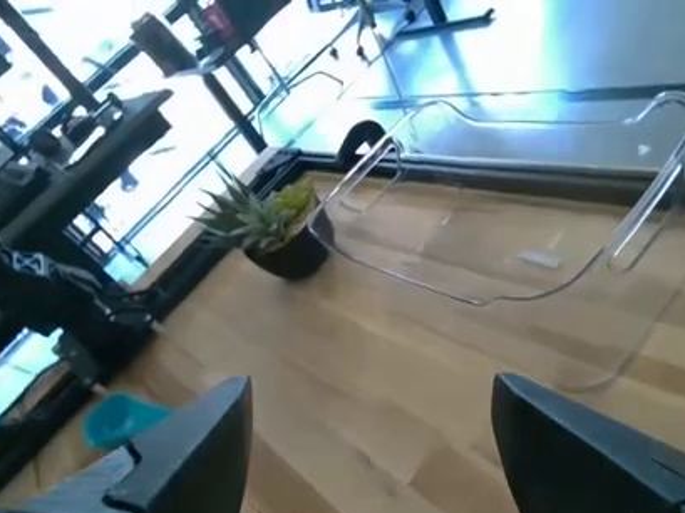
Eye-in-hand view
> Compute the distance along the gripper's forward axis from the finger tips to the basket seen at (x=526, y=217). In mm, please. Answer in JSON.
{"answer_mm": 379}
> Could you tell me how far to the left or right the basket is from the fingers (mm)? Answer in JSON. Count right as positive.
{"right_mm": 165}
